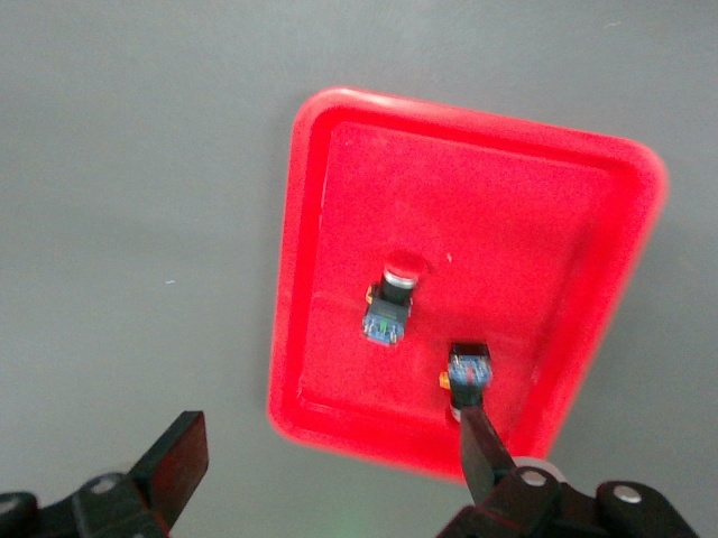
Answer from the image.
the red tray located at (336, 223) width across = 268 mm
